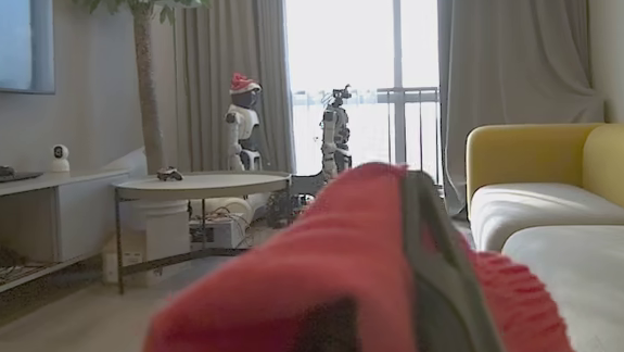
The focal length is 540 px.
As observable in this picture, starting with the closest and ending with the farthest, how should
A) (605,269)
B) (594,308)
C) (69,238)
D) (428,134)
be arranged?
1. (594,308)
2. (605,269)
3. (69,238)
4. (428,134)

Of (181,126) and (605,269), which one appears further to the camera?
(181,126)

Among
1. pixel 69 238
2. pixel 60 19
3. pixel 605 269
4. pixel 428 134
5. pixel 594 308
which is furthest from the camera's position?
pixel 428 134

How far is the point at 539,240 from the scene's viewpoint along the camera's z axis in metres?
1.500

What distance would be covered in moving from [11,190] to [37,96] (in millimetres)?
708

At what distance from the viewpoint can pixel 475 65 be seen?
360.9cm

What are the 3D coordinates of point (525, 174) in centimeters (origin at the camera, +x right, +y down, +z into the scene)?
(115.1, 0.2, 280.6)

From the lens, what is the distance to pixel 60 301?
2531 mm

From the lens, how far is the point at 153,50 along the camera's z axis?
3286mm

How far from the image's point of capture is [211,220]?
316.3 cm

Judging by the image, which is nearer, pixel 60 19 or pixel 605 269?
pixel 605 269

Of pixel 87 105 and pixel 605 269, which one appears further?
pixel 87 105

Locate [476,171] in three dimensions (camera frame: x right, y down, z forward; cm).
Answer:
(92.5, -1.9, 295.7)

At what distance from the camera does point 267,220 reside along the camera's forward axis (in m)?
3.746

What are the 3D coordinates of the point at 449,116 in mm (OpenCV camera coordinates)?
(959, -403, 3657)

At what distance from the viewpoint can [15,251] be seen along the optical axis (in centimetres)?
233.0

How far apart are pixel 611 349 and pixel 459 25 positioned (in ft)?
10.395

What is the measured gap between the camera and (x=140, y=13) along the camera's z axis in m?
3.090

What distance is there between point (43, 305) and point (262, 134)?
6.007ft

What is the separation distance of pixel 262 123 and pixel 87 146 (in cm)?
125.0

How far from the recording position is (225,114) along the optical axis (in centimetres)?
395.1

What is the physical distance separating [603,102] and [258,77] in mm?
2398

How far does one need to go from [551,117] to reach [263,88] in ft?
6.722
